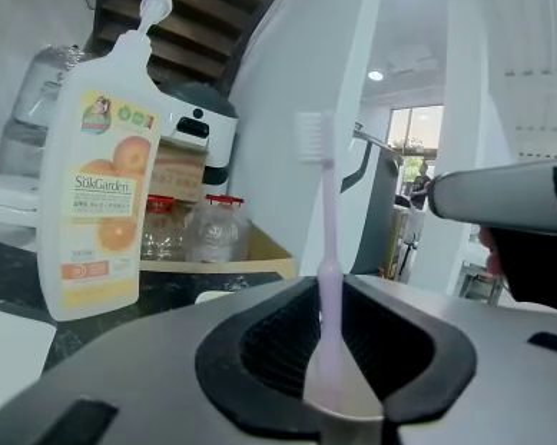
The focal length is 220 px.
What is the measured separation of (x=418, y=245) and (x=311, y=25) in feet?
4.510

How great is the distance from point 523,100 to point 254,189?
3.792m

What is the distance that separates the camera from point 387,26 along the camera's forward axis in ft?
4.812

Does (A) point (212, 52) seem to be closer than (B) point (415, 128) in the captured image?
Yes

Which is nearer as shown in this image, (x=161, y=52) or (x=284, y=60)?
(x=284, y=60)

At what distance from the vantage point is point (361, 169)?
40.95 inches

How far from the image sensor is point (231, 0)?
1.163m

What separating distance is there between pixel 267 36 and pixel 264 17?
0.157 metres

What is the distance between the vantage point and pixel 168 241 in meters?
0.770

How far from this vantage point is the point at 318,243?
692mm

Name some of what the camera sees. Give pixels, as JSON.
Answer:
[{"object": "toothbrush", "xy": [330, 256]}]

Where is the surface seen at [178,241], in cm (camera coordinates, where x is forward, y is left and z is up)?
(80.1, 36.6, -7.5)

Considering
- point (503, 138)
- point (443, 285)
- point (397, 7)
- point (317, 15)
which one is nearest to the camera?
point (317, 15)

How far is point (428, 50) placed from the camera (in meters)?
1.556

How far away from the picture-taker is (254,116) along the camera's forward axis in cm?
123.0

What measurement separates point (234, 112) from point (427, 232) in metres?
1.322

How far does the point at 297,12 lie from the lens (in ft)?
3.209

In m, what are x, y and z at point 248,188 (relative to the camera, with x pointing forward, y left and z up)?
(1.135, 0.160, 0.176)
